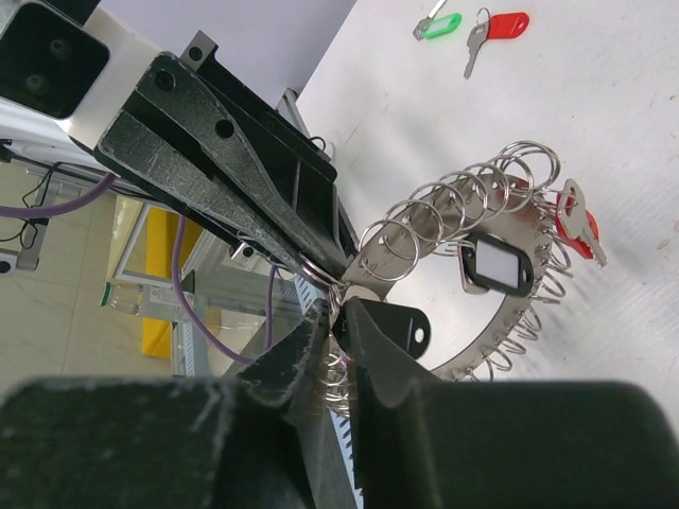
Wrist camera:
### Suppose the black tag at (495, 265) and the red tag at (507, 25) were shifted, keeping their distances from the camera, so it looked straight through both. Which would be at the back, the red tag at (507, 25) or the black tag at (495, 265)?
the red tag

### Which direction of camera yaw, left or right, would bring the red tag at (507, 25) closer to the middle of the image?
right

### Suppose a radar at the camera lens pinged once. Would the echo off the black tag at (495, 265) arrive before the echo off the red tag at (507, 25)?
yes

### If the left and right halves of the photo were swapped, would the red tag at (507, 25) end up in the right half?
no

